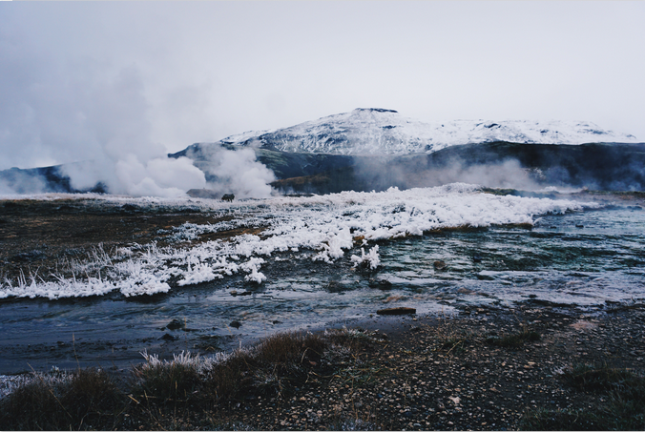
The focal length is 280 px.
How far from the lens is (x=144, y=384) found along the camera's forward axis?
10.9 feet

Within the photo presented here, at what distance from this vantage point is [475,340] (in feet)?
13.6

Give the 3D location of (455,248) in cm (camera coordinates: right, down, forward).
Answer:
(510, 124, 1056)

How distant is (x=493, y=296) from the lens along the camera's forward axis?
6078 millimetres

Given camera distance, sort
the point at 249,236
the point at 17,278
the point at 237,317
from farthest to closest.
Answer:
1. the point at 249,236
2. the point at 17,278
3. the point at 237,317

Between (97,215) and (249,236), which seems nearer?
(249,236)

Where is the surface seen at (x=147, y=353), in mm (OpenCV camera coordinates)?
(-2850, 2237, 4488)

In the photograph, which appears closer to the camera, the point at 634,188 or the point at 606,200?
the point at 606,200

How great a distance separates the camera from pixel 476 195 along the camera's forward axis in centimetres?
2436

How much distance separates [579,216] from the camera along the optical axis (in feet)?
55.0

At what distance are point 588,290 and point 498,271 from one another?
193cm

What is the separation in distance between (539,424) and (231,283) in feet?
21.9

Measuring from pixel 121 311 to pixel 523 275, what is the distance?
9934mm

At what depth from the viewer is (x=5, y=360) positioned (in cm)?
446

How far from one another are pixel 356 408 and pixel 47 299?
8.02 meters

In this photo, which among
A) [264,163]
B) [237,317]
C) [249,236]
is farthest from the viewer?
[264,163]

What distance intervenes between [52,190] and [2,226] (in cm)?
4658

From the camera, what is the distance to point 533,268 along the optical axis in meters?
7.93

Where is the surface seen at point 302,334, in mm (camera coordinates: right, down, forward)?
(-332, 2006, 4676)

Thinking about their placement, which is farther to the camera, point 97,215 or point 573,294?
point 97,215

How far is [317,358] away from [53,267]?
9.75 m

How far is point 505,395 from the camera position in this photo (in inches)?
117

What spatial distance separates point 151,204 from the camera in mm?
28719
